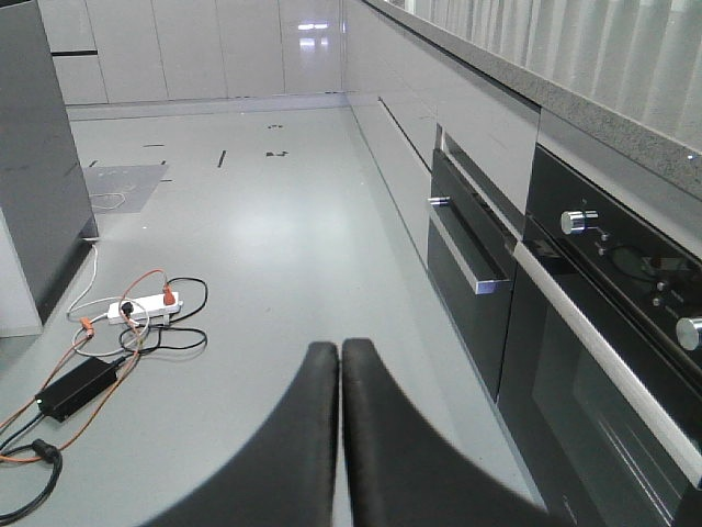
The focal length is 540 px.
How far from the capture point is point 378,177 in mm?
2723

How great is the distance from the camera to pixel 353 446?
8.9 cm

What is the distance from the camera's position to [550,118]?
0.807 metres

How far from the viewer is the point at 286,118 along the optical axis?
3701mm

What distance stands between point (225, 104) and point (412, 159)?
233.5 centimetres

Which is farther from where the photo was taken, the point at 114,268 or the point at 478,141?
the point at 114,268

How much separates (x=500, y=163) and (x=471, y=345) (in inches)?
21.33

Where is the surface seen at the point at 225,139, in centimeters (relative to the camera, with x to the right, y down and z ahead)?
(-68.1, -62.0, 331.3)

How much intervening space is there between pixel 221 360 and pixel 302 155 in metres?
1.736

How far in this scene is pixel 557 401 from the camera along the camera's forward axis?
896mm

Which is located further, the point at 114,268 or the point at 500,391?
the point at 114,268

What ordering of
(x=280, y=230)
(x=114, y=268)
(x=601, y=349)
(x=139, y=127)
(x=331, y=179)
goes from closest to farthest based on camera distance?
(x=601, y=349) < (x=114, y=268) < (x=280, y=230) < (x=331, y=179) < (x=139, y=127)

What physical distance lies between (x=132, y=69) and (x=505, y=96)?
3.261 metres

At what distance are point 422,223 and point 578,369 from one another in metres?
1.049

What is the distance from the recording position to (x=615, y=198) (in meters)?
0.666

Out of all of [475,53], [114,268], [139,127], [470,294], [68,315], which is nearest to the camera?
[475,53]

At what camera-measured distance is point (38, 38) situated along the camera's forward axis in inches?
70.98

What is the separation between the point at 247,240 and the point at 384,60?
0.913 metres

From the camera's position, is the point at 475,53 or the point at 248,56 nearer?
the point at 475,53

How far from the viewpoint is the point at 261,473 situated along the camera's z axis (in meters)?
0.069

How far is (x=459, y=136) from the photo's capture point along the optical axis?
50.40 inches

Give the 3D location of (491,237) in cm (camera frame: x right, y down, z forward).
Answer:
(32.3, -0.8, 113.1)

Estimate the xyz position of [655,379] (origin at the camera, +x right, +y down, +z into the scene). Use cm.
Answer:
(34.6, 14.9, 59.2)
